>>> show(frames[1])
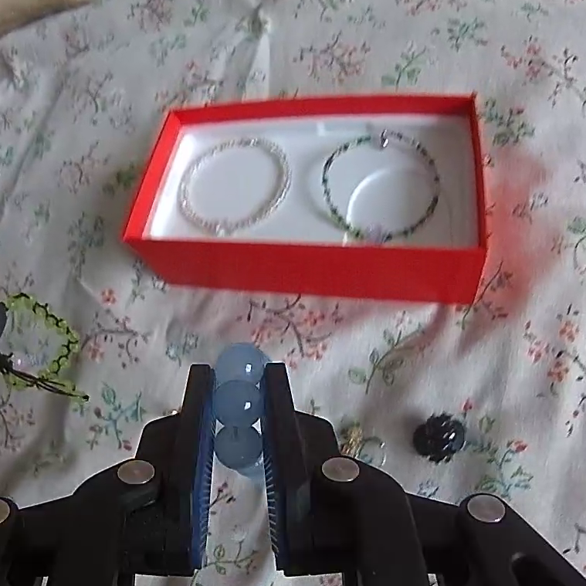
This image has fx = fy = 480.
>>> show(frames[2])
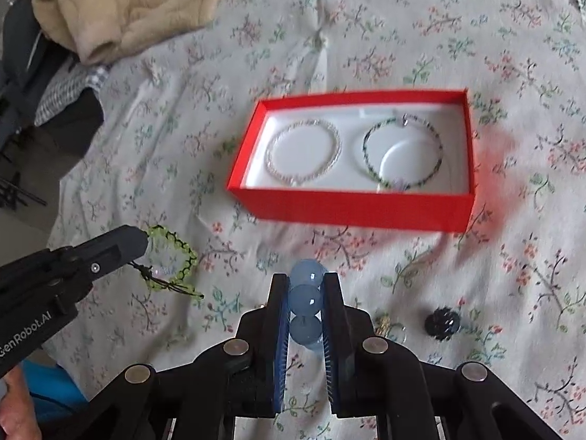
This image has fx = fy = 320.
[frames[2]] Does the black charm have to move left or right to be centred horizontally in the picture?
left
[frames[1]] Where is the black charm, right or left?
right
